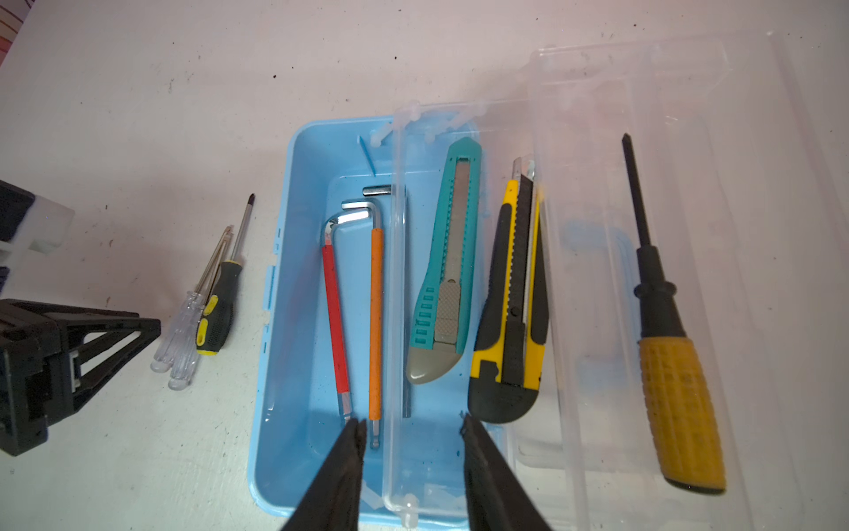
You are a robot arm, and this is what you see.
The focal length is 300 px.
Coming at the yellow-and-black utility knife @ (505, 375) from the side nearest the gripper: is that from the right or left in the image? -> left
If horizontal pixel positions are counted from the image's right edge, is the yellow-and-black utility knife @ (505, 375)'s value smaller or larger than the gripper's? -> smaller
